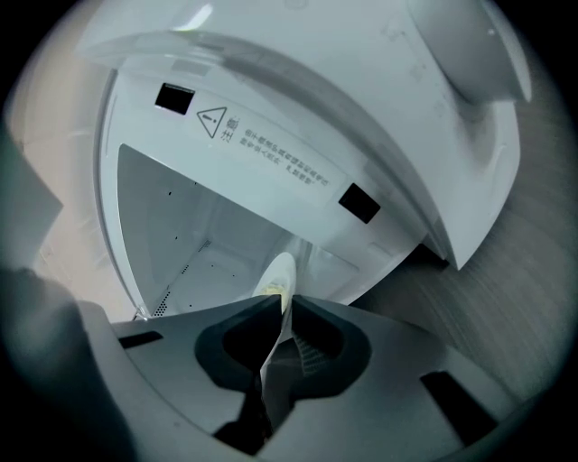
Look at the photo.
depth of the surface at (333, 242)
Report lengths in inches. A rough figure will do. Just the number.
3
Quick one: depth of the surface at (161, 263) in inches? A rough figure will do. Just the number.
7
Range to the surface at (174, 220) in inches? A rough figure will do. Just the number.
8
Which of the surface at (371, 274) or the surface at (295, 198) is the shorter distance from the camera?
surface at (295, 198)
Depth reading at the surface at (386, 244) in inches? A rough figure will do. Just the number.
3
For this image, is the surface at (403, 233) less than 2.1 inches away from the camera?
no
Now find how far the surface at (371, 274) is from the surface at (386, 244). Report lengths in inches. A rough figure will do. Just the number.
1
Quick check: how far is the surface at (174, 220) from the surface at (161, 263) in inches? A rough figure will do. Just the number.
3
